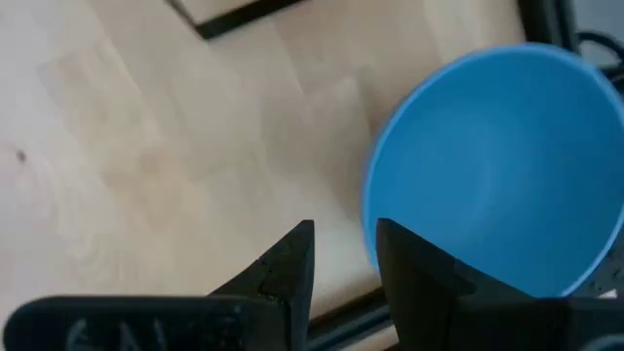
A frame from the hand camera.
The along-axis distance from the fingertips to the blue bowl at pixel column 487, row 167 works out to 11.5 centimeters.
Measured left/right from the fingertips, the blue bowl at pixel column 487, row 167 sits 11.4 centimeters to the right.
